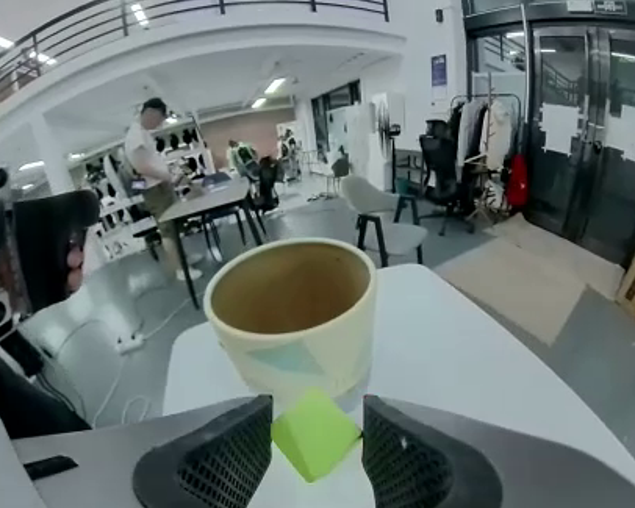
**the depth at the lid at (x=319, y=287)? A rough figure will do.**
not in the image

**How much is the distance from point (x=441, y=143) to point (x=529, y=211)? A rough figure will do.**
1.6 m

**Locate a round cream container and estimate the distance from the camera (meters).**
(x=291, y=313), 0.4 m

